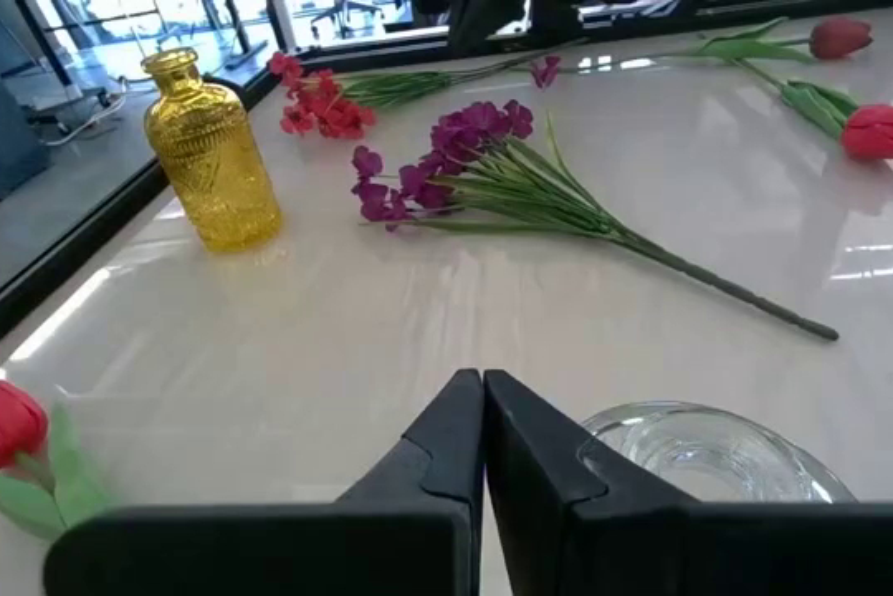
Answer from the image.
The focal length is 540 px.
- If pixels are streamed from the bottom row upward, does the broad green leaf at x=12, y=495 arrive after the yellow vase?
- no
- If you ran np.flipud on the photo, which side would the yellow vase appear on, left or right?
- left
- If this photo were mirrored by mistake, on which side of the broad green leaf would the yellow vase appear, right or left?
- left
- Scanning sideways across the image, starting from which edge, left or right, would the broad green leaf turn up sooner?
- left
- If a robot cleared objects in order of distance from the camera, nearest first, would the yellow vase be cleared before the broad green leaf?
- no
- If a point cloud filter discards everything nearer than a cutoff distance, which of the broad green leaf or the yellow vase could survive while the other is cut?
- the yellow vase
